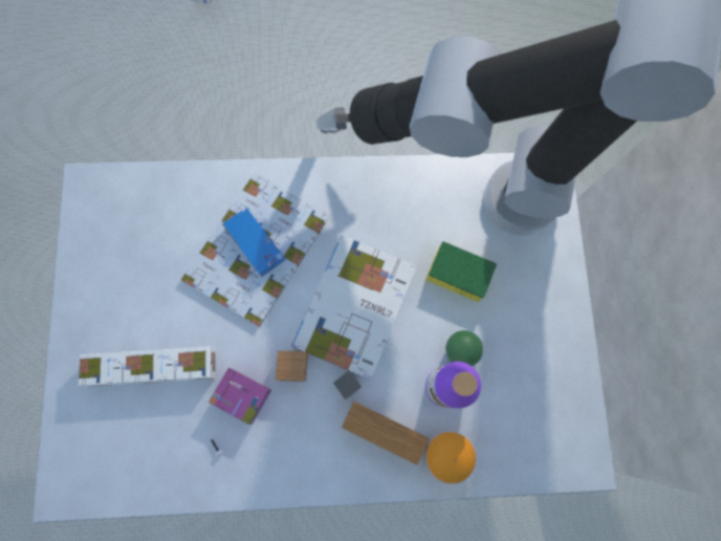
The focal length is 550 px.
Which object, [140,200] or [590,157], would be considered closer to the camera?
[590,157]

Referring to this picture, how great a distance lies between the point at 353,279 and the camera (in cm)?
86.9

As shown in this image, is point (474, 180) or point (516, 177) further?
point (474, 180)

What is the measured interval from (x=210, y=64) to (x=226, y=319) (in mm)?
1337

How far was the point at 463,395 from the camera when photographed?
0.701 meters

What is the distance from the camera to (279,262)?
86.3cm

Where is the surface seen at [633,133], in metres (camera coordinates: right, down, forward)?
(0.940, -0.471, 1.878)

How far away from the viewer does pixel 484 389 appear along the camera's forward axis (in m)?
0.847

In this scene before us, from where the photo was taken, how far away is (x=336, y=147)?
1844 millimetres

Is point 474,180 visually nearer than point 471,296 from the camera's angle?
No

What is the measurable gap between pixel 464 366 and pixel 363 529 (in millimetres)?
1040

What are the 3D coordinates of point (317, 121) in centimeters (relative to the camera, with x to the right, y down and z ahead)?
(-6.2, -21.5, 79.6)

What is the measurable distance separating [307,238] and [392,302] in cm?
17.0

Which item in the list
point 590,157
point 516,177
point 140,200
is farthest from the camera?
point 140,200

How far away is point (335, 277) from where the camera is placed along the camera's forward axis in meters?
0.870

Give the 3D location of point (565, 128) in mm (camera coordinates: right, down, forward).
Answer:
(243, -169, 650)

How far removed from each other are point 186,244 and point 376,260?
0.307m

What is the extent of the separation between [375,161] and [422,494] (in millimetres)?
530

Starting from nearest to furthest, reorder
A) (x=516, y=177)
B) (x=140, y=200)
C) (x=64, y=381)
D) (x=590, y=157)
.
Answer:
(x=590, y=157) → (x=516, y=177) → (x=64, y=381) → (x=140, y=200)

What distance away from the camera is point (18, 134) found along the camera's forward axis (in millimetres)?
1831

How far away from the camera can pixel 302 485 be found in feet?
2.659

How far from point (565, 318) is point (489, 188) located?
24.1cm

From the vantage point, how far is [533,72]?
21.92 inches
